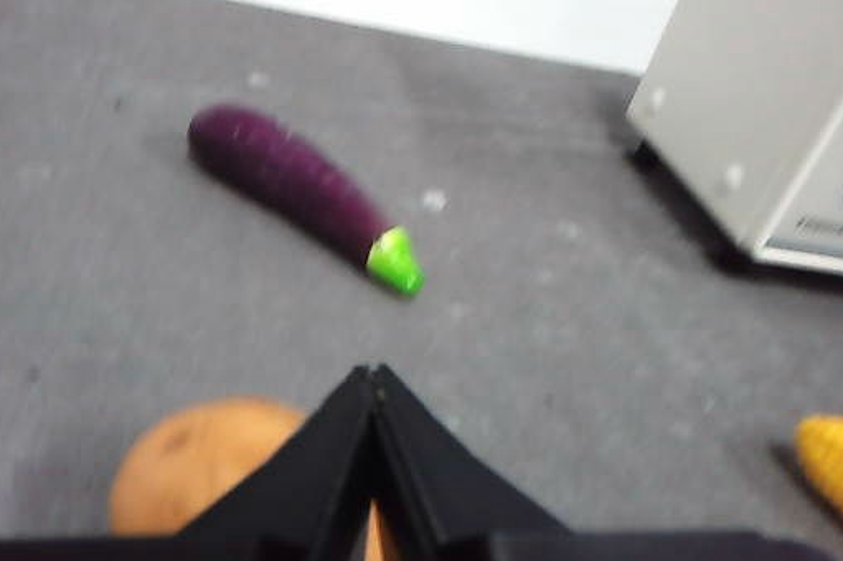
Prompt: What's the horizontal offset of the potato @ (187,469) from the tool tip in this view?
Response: The lateral move that lines the hand up with the potato @ (187,469) is 2.0 inches left.

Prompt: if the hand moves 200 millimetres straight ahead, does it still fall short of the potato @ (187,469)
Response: nope

